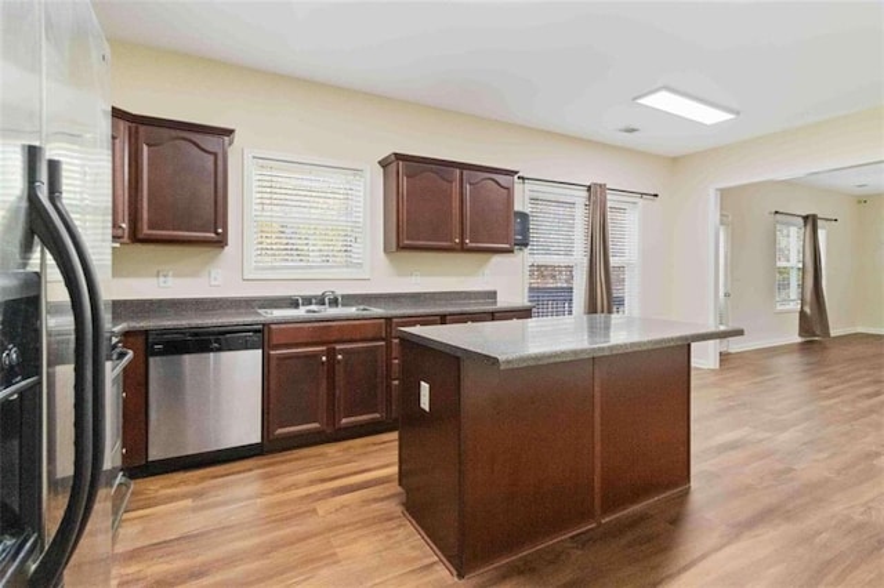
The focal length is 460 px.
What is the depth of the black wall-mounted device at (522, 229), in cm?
459.8
